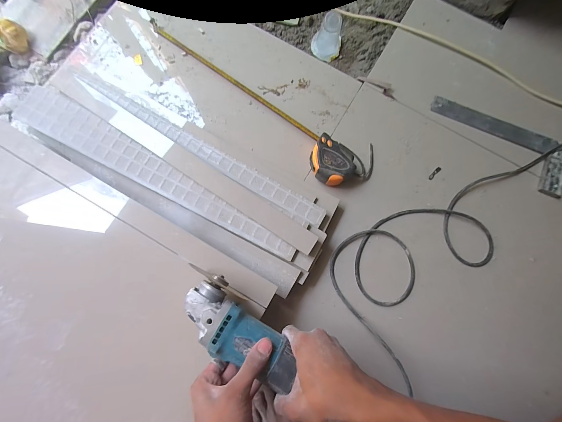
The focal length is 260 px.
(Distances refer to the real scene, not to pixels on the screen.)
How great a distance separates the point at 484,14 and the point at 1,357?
1.16 metres

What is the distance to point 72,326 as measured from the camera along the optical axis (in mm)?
407

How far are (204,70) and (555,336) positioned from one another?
888 mm

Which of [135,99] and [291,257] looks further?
[135,99]

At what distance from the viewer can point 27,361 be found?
402mm

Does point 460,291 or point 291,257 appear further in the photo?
point 460,291

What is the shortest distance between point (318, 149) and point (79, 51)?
22.38 inches

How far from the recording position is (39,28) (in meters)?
0.67

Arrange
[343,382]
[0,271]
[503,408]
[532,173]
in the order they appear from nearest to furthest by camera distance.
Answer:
1. [343,382]
2. [0,271]
3. [503,408]
4. [532,173]

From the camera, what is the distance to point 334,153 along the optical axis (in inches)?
19.93

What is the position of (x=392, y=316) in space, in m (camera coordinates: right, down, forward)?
(0.211, 0.198, 0.490)

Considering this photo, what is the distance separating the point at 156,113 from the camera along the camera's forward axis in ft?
1.69

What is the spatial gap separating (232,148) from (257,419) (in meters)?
0.50

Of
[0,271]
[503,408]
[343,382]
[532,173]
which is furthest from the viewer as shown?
[532,173]

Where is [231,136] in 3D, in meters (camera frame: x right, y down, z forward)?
(-0.104, -0.157, 0.550)

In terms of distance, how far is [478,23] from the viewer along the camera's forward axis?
59.6cm

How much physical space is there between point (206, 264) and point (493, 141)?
0.63 m

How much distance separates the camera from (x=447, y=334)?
0.50 metres

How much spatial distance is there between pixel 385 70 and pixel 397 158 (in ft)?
0.69

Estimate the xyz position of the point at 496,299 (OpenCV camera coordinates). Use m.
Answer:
(0.423, 0.174, 0.510)

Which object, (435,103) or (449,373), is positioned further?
(435,103)

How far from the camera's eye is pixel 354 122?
0.57 meters

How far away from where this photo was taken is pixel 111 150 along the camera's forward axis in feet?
1.59
